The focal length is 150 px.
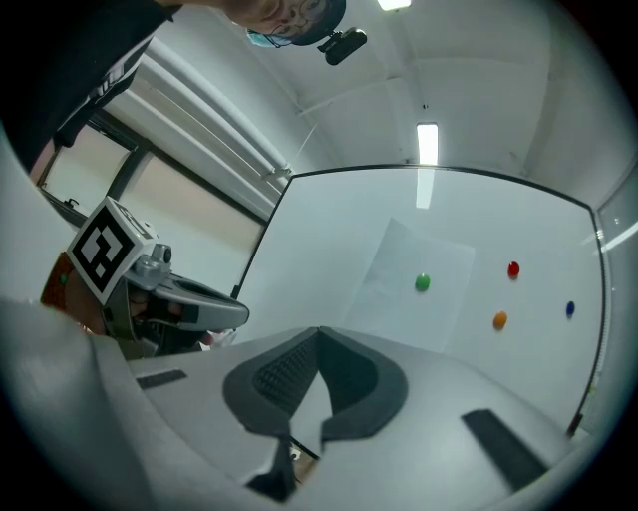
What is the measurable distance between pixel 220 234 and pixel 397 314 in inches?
78.10

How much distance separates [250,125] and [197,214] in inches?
42.86

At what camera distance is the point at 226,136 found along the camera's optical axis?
1.021 metres

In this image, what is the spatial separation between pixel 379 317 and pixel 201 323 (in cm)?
32.9

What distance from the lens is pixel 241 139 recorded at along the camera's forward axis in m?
1.096

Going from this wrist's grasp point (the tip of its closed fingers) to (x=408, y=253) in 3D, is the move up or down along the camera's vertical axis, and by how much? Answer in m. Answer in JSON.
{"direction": "up", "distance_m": 0.053}

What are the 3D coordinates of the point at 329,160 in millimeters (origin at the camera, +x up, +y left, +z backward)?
(1476, -158, -2173)

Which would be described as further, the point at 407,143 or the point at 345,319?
the point at 407,143

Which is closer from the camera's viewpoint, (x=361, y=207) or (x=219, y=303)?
(x=219, y=303)

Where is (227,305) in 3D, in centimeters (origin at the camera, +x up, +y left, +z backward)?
(-4.7, 8.1, -11.7)

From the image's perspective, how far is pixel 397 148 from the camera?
1955mm

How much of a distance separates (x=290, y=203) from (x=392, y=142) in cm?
233.6

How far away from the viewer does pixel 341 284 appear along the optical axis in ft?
1.280

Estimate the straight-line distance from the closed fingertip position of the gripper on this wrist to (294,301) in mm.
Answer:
363

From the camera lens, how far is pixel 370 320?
321 mm

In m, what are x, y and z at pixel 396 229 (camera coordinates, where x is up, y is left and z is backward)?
(0.061, -0.196, -0.359)

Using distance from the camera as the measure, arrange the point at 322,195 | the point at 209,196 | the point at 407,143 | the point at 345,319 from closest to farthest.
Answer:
the point at 345,319 < the point at 322,195 < the point at 209,196 < the point at 407,143

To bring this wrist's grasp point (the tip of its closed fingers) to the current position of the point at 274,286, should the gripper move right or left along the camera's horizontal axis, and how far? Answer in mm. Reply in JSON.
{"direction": "left", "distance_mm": 151}

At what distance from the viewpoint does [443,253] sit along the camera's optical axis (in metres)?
0.282

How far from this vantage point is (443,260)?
0.912ft

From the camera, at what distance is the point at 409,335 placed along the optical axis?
268 mm

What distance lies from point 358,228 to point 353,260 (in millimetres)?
97

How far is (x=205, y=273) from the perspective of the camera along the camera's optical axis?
1.653m

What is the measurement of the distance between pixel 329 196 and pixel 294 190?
20.7cm

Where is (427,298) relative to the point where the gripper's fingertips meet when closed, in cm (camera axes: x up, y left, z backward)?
(-4.5, -23.6, -16.8)

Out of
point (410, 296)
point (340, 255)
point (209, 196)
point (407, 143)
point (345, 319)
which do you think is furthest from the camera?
point (407, 143)

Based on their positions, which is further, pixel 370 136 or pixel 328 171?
pixel 370 136
